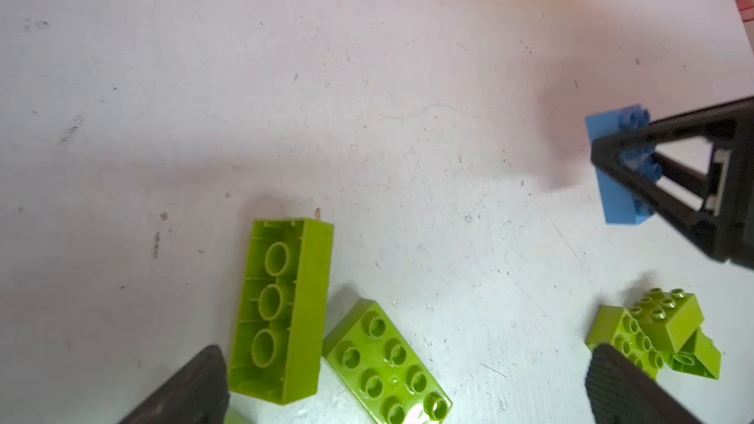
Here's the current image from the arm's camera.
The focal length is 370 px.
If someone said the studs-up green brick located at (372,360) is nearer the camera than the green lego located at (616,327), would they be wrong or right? right
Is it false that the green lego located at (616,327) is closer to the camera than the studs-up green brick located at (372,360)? yes
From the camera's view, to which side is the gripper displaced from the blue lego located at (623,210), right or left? left
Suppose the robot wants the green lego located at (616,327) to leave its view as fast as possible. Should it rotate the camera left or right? left
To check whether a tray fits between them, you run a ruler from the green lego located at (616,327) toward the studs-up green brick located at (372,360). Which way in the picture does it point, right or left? left
